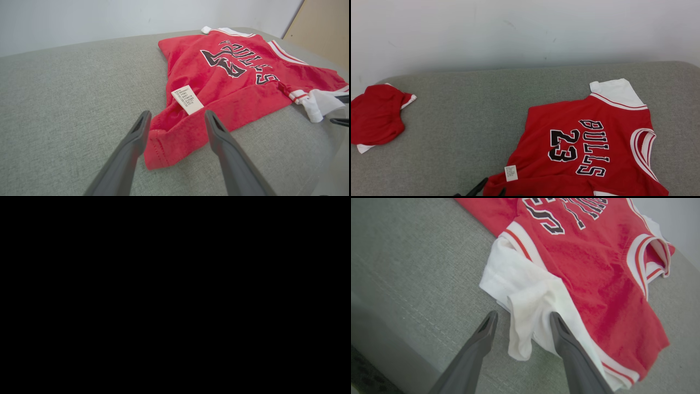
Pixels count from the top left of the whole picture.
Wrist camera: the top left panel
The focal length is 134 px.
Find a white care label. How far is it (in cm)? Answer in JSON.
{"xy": [187, 99], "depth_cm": 14.2}
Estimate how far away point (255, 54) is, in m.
0.290
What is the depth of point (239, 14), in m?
0.751
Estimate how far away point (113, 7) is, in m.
0.447
